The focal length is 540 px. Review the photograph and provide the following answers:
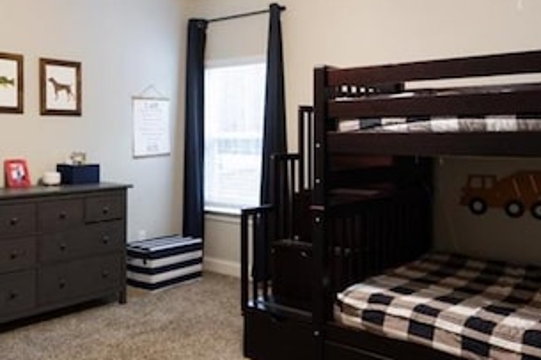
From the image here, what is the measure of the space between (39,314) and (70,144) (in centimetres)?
129

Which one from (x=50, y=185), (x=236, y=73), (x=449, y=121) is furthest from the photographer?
(x=236, y=73)

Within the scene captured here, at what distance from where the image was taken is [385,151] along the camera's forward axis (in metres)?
2.49

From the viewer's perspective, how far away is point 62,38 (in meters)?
4.01

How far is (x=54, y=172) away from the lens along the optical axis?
3.95m

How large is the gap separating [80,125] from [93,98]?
24 centimetres

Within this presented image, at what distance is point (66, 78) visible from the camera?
4.05m

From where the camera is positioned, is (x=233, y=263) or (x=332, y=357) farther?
(x=233, y=263)

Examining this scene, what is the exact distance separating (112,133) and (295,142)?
1508 mm

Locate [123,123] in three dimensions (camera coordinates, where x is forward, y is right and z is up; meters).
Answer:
(4.50, -1.25, 0.48)

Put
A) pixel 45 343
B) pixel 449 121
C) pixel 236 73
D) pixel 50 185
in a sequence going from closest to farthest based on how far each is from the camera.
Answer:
pixel 449 121, pixel 45 343, pixel 50 185, pixel 236 73

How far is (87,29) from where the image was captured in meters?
4.17

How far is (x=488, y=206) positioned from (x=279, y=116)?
1.68m

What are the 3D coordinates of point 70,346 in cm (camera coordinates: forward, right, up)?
(314, -117, -96)

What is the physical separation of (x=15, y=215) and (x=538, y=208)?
3.14m

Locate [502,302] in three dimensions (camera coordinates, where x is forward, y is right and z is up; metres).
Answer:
(2.56, 1.05, -0.55)

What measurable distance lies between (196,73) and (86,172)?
1.40 meters

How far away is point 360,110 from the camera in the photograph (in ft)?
8.30

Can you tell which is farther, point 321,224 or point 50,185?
point 50,185

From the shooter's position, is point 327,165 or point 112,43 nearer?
point 327,165

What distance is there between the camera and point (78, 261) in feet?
12.0

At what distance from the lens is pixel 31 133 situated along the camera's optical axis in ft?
12.7

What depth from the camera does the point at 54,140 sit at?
158 inches
